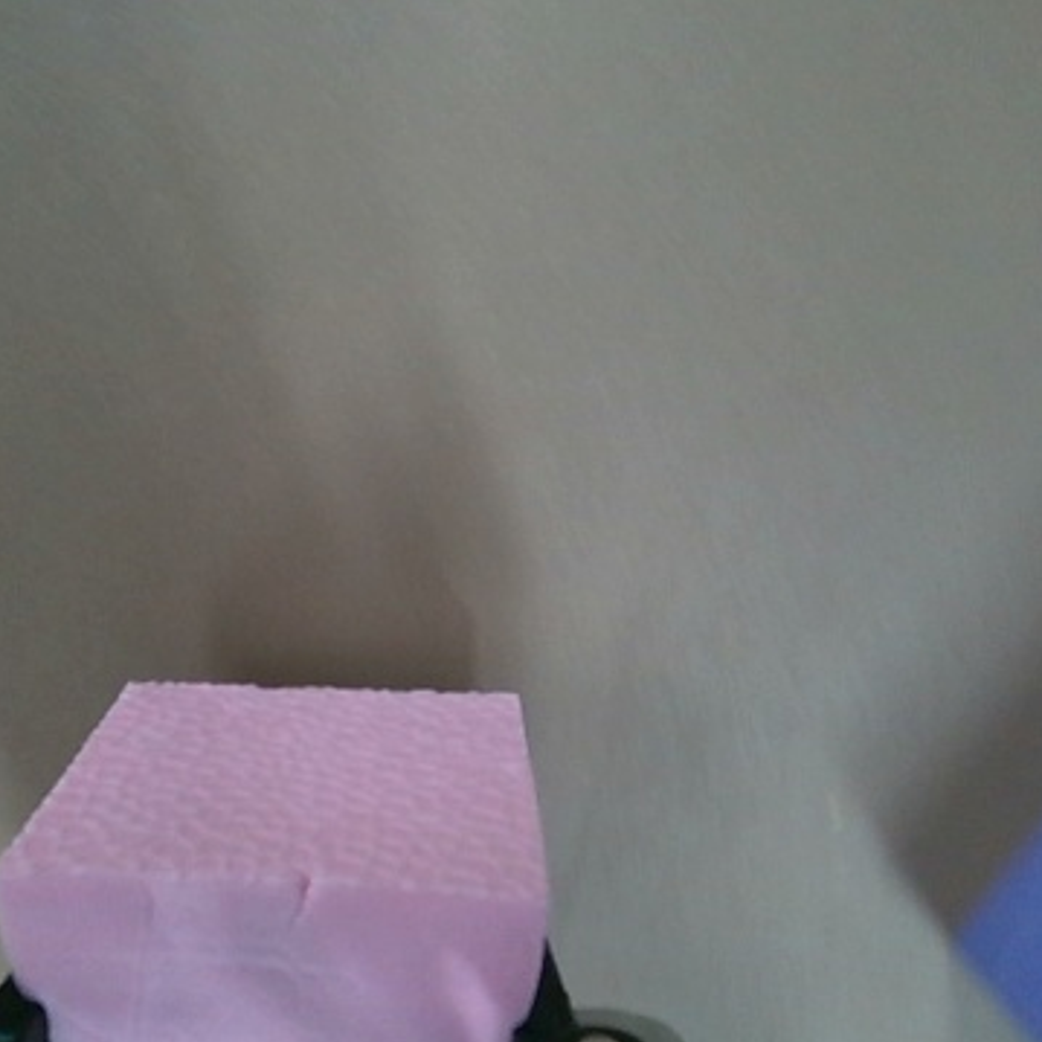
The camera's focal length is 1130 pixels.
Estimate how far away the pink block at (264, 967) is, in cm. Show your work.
Actual size ≈ 5.8 cm
Endpoints: (13, 967), (538, 967)
Size in pixels = 538 − 13 = 525 px
Distance from the camera = focal length × actual size / size in pixels = 1130 × 5.8 / 525 = 12.5 cm
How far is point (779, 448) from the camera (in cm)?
17.4
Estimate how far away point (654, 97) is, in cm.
16.2
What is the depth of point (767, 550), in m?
0.18
